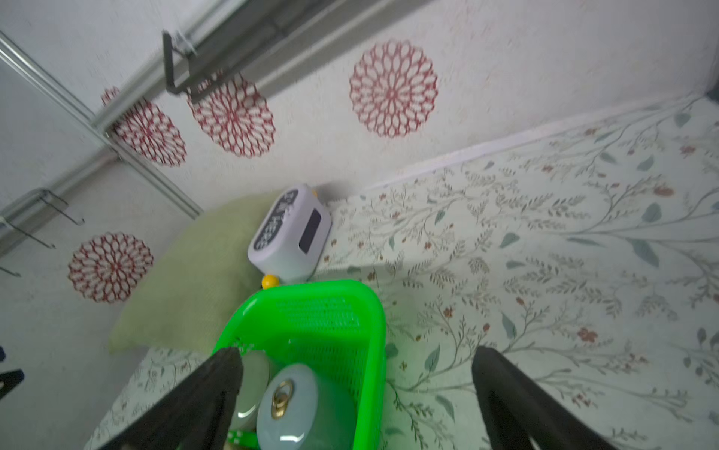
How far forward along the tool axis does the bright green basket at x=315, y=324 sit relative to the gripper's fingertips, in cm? approx. 22.5 cm
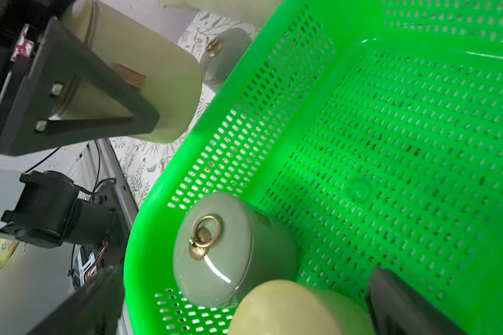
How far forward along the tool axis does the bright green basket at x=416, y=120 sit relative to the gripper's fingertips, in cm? approx. 16.3 cm
